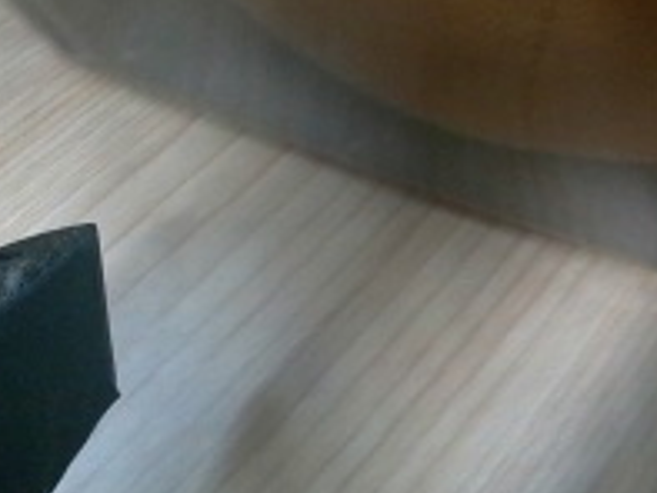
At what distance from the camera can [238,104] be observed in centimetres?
14.7

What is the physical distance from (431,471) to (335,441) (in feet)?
0.054

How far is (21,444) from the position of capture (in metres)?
0.076

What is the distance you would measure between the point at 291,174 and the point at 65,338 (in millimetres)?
66

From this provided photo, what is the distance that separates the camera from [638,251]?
0.415ft

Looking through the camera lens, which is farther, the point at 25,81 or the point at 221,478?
the point at 25,81

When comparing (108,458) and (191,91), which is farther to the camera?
(191,91)

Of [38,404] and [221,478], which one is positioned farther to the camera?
[221,478]

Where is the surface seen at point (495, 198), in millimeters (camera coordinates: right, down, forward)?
(31, -9, 133)

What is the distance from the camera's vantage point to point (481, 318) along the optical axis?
0.125 m

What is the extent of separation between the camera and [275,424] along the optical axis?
12.2 centimetres

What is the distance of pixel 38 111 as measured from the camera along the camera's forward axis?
15.1 cm

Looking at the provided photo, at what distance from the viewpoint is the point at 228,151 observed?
0.143 m

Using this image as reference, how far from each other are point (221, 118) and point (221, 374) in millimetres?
52

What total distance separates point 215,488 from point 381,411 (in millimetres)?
29

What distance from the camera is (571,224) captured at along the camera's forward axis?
13.0cm

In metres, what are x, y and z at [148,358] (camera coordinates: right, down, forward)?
(-0.031, 0.019, 0.128)

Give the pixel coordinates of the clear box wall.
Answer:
[381,118]
